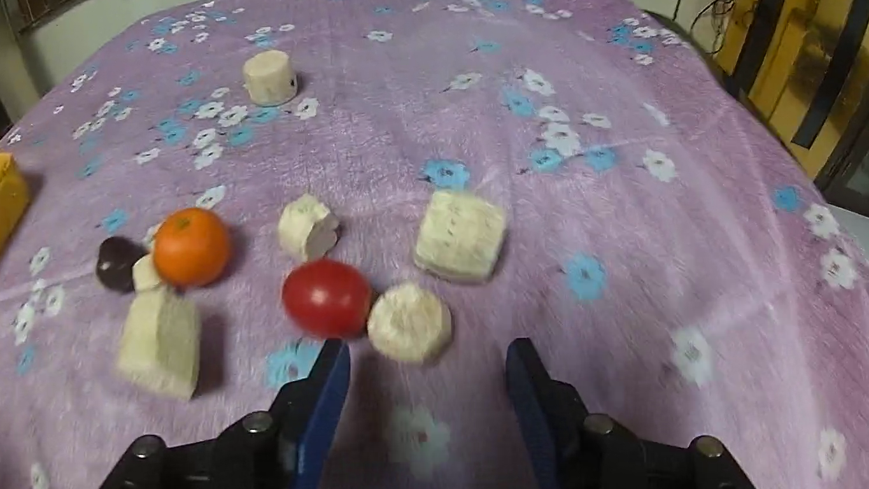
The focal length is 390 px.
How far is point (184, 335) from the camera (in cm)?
11.4
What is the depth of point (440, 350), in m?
0.13
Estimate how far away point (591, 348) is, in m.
0.13
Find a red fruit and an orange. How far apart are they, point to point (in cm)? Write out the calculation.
Red fruit: at (326, 294), depth ≈ 12.4 cm
Orange: at (191, 240), depth ≈ 13.5 cm
Difference in the image plane ≈ 6.2 cm
Depth difference = 13.5 − 12.4 = 1.1 cm
Distance = √(difference in the image plane² + depth difference²) = √(6.2² + 1.1²) = 6.3 cm
